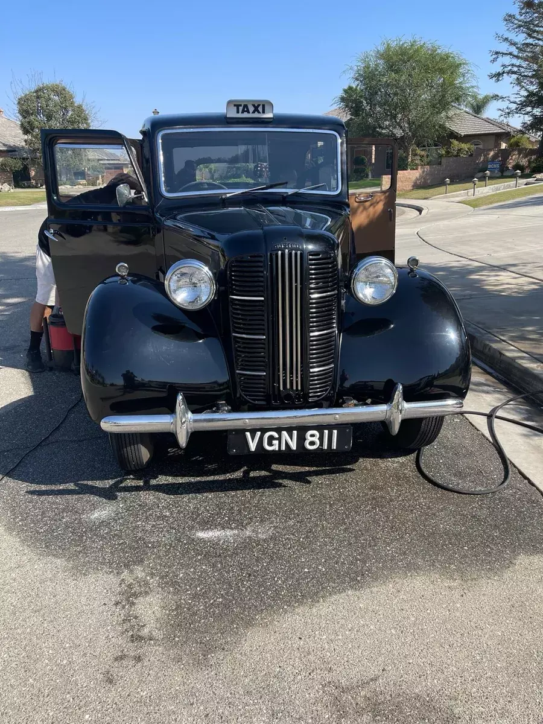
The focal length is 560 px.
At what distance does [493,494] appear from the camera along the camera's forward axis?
3.21 meters

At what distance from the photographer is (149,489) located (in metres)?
3.34

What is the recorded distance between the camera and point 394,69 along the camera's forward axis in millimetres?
33500

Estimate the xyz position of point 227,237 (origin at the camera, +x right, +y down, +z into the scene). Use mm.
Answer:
(-244, -696, 3146)

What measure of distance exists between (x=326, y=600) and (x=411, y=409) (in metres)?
1.03

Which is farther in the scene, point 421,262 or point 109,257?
point 421,262

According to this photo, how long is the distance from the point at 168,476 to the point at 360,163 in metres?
3.31

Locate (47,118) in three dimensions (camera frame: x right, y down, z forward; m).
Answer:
(-15.90, -17.31, 40.06)

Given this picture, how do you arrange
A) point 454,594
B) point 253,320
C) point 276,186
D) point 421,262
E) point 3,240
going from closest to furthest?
1. point 454,594
2. point 253,320
3. point 276,186
4. point 421,262
5. point 3,240

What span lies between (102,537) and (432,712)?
5.76ft

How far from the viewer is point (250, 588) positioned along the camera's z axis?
8.32ft

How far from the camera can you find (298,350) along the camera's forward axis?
3.04m

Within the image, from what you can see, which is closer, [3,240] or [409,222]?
[3,240]

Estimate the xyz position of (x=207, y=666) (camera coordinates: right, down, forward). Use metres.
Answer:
(-0.24, 1.15, 2.14)

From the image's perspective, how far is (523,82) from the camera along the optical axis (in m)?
31.7

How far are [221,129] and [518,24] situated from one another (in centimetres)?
3420

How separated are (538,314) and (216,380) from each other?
14.9 ft

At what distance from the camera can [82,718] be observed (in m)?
1.92

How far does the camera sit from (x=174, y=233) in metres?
3.86

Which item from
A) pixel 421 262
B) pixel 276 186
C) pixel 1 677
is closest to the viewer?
pixel 1 677

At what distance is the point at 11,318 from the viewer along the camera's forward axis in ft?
23.9

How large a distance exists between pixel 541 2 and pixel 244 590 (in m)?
35.3

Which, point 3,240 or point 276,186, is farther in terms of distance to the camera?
point 3,240
